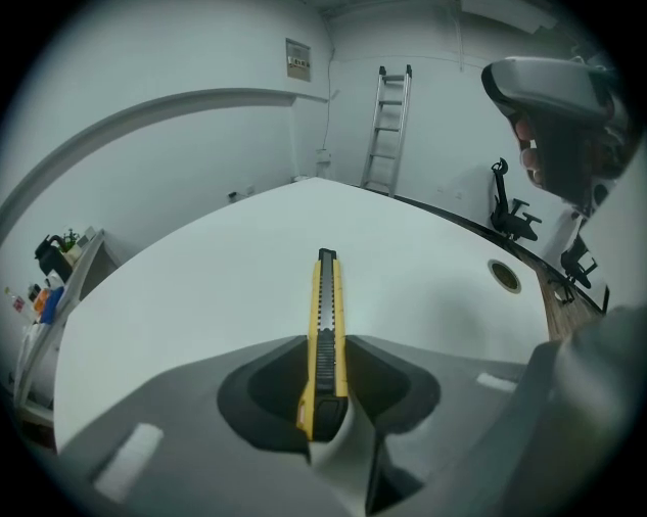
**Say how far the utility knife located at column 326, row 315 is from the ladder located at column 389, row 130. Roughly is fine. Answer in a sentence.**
The vector from the utility knife located at column 326, row 315 to the ladder located at column 389, row 130 has a length of 229 centimeters.

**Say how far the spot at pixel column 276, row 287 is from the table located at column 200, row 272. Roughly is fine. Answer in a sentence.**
The vector from the spot at pixel column 276, row 287 to the table located at column 200, row 272 has a length of 11 centimeters.

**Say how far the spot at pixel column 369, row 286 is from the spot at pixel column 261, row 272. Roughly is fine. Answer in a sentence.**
The vector from the spot at pixel column 369, row 286 to the spot at pixel column 261, row 272 has a length of 12 centimeters.

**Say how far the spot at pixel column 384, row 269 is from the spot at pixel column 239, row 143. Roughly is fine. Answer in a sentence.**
The vector from the spot at pixel column 384, row 269 to the spot at pixel column 239, row 143 has a length of 188 centimeters.

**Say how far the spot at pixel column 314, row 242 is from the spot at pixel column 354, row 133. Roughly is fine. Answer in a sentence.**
The vector from the spot at pixel column 314, row 242 to the spot at pixel column 354, row 133 has a length of 244 centimeters.

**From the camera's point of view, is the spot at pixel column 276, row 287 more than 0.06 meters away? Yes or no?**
Yes.

